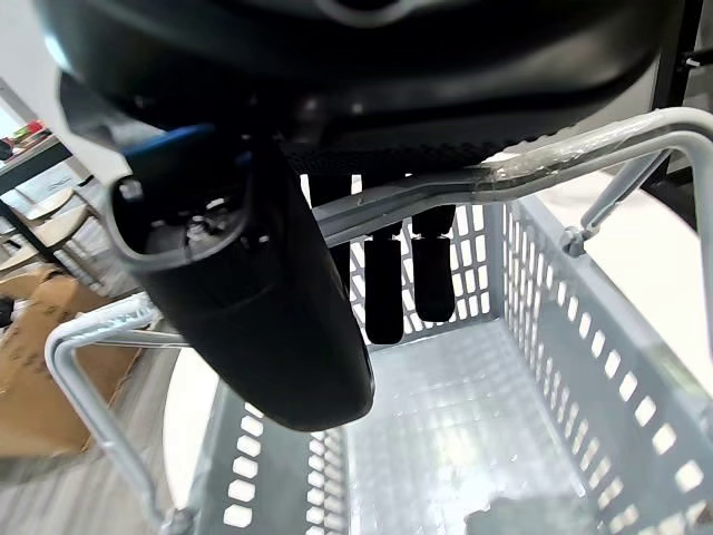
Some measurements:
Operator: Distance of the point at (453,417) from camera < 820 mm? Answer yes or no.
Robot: Yes
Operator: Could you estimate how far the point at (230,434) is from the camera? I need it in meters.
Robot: The camera is 0.213 m from the point at (230,434).
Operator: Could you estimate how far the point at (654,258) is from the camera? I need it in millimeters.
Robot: The depth is 383 mm.
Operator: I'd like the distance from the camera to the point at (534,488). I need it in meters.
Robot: I'd say 0.274 m.
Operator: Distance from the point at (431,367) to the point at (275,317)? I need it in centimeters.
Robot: approx 36.5 cm
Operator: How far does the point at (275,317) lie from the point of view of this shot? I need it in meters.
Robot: 0.057 m.
